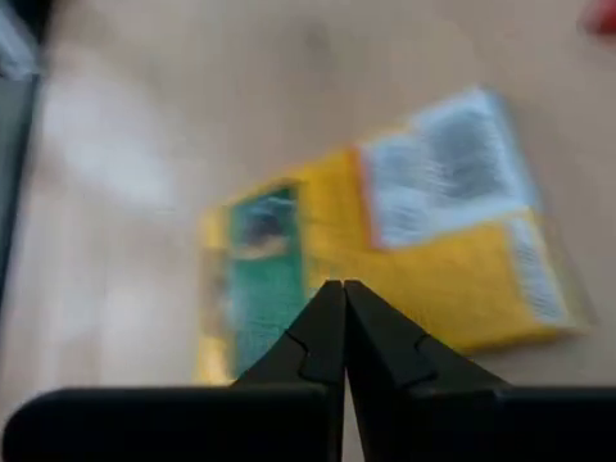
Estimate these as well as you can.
Checking: how far is point (576,108) from my camera right now (mm)? Tell me briefly. About 114 mm from the camera.
How far is point (12,429) away from point (368,232) (mm)? Answer in a sentence. It comes to 93 mm.
how far away is point (221,163) from the camera in this shot
Use mm. Answer in a sentence. I'd estimate 185 mm.
Is it point (466,222) or point (168,116) that's closer to the camera? Tell me briefly. Point (466,222), it seems.
